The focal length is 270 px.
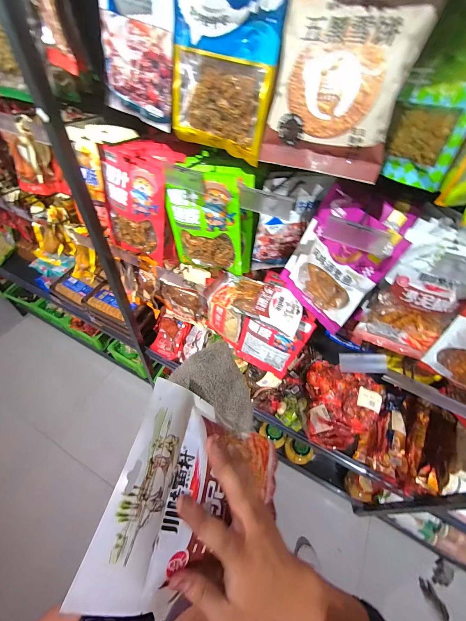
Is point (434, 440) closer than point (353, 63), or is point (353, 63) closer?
point (353, 63)

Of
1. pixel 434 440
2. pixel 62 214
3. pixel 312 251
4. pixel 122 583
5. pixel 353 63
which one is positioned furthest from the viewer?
pixel 62 214

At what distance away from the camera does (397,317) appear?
1.850ft

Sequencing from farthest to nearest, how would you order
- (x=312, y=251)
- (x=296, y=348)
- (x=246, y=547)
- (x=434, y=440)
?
(x=434, y=440) > (x=296, y=348) > (x=312, y=251) > (x=246, y=547)

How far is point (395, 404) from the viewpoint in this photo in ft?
3.39

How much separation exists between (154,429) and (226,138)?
51.1 cm

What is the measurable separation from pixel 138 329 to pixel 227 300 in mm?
619

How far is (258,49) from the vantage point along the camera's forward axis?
39.7 cm

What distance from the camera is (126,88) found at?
0.54 metres

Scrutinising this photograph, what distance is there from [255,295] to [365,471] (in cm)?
80.2

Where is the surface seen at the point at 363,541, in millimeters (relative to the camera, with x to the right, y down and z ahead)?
(616, 1087, 1247)

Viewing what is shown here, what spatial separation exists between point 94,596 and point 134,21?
0.76 meters

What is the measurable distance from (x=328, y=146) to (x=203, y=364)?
0.38m

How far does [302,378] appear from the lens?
1.11 metres

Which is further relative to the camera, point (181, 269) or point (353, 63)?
point (181, 269)

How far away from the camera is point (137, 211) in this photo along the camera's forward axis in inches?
26.49

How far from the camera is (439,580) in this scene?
118.0 cm

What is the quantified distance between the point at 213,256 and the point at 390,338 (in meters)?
0.47

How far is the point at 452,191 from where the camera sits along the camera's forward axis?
39.8cm

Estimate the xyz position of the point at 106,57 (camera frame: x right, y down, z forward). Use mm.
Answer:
(-254, -508, 532)

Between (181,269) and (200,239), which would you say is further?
(181,269)

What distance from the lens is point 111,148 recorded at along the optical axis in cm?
60.8

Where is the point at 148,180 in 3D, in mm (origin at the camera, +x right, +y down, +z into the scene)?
(-196, -301, 616)
